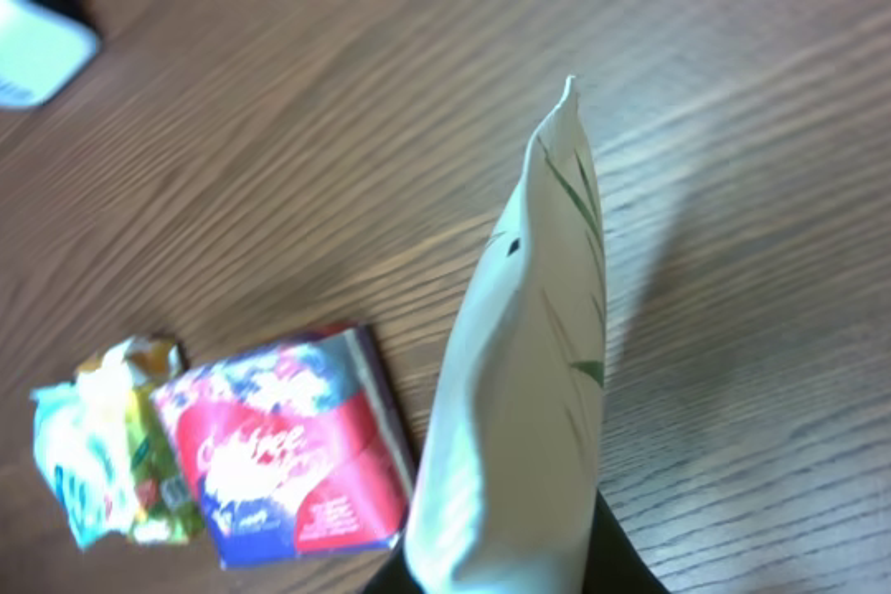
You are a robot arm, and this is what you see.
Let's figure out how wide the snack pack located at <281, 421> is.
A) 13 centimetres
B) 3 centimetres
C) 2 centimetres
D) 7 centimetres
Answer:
A
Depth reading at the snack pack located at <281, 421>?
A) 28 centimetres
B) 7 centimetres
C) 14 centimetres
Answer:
A
